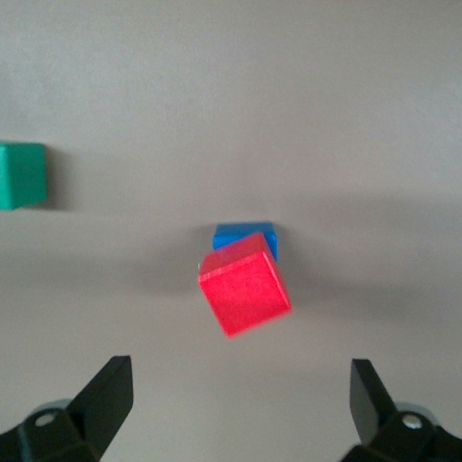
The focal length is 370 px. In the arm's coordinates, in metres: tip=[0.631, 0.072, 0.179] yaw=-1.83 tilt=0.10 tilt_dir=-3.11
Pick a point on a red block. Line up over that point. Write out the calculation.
Red block: at (241, 278)
Going straight down, the gripper lands at: (248, 290)
Offset right in the image ≈ -0.005 m
Offset up in the image ≈ 0.009 m
Image right, in the arm's axes = (cos(yaw), sin(yaw)) = (cos(-1.83), sin(-1.83)) = (-0.256, -0.967)
Image up, in the arm's axes = (-sin(yaw), cos(yaw)) = (0.967, -0.256)
Move = offset right × image right + offset up × image up = -0.005 × (-0.256, -0.967) + 0.009 × (0.967, -0.256) = (0.010, 0.003) m
Target = tip + move = (0.631, 0.072) + (0.010, 0.003) = (0.641, 0.075) m
Distance to move = √(0.010² + 0.003²) = 0.010 m
Lined up before moving (within 0.02 m)? 0.010 < 0.02, so yes
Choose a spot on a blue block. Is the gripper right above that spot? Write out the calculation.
Blue block: at (227, 233)
Going straight down, the gripper lands at: (248, 290)
Offset right in the image ≈ -0.018 m
Offset up in the image ≈ 0.028 m
Image right, in the arm's axes = (cos(yaw), sin(yaw)) = (cos(-1.83), sin(-1.83)) = (-0.256, -0.967)
Image up, in the arm's axes = (-sin(yaw), cos(yaw)) = (0.967, -0.256)
Move = offset right × image right + offset up × image up = -0.018 × (-0.256, -0.967) + 0.028 × (0.967, -0.256) = (0.032, 0.010) m
Target = tip + move = (0.631, 0.072) + (0.032, 0.010) = (0.663, 0.082) m
Distance to move = √(0.032² + 0.010²) = 0.034 m
Lined up (within 0.02 m)? 0.034 ≥ 0.02, so no
